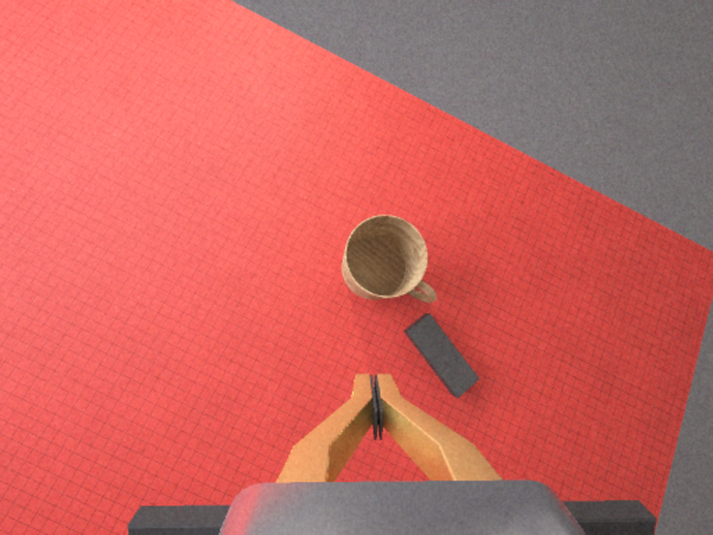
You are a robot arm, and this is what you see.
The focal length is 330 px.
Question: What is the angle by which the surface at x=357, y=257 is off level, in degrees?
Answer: 0

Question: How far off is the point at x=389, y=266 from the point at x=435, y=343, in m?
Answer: 0.115

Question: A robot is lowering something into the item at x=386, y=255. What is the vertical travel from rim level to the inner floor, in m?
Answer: 0.081

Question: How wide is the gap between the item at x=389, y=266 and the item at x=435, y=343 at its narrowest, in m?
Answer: 0.020

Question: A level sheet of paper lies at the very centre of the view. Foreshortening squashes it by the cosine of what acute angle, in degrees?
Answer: 11

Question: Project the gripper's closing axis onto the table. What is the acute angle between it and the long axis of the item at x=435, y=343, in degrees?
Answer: 53

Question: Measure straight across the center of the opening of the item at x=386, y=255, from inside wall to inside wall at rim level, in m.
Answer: 0.089

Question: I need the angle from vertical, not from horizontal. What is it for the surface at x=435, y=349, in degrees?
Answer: 90

